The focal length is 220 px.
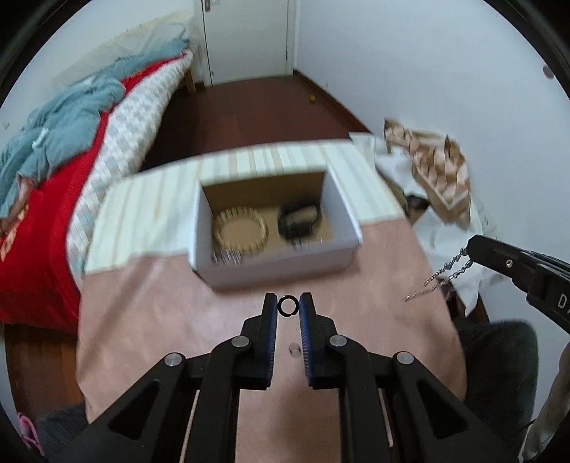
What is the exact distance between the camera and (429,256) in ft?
2.052

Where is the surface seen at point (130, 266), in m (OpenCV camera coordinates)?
(-0.228, 0.036, 0.259)

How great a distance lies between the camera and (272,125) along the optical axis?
123.2 cm

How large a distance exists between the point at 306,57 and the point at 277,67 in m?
0.415

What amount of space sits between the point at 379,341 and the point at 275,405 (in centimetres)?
14.6

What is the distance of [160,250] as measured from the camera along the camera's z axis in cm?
28.0

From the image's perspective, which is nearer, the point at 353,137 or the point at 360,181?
the point at 360,181

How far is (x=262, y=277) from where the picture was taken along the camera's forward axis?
256 mm

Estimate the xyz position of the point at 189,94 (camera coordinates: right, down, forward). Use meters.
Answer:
(-0.933, -1.419, 1.596)

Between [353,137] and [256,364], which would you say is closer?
[256,364]

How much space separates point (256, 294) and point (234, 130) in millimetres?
1242

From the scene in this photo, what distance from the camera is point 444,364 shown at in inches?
8.20

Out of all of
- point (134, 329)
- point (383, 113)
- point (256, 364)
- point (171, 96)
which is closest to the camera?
point (256, 364)

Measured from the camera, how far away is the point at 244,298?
258mm

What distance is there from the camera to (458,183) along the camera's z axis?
1.821 ft

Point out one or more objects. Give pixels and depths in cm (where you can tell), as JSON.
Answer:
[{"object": "open box", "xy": [274, 261], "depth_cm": 22.3}, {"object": "dark band", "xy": [298, 221]}, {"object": "beaded bracelet", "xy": [239, 230]}, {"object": "small black ring", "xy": [286, 305]}, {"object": "dangling silver chain", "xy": [456, 275]}]

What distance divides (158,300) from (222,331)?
9.9cm

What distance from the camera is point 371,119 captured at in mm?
1068
